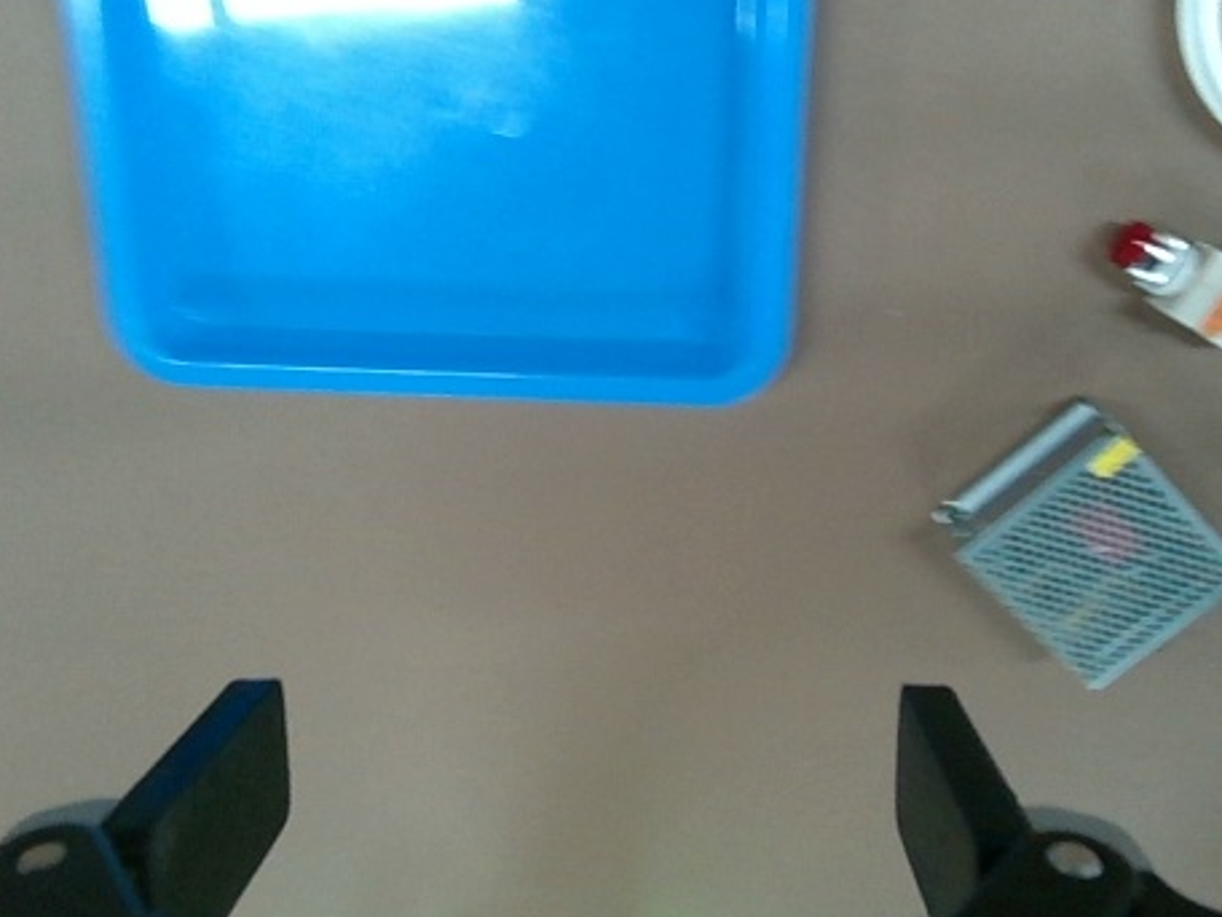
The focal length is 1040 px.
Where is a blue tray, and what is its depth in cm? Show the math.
Position in the image: (443, 76)
Endpoints: (78, 87), (801, 109)
Size in pixels = √((801 - 78)² + (109 - 87)²) = 723 px
True size ≈ 33.6 cm
Distance from the camera = focal length × true size / size in pixels = 1040 × 33.6 / 723 = 48.3 cm
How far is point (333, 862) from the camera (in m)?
0.637
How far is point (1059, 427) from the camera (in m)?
0.524
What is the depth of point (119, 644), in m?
0.596
